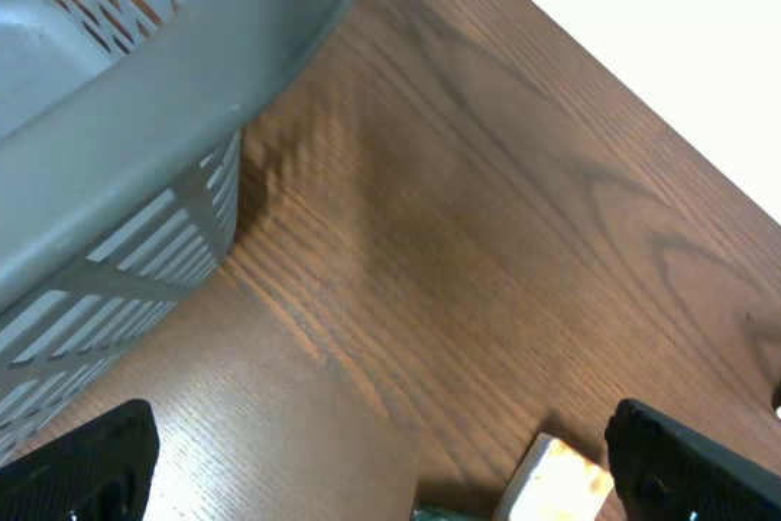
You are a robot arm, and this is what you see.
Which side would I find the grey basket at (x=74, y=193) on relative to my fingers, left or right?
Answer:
left
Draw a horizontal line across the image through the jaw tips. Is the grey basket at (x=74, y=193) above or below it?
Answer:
above
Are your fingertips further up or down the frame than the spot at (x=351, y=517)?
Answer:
up
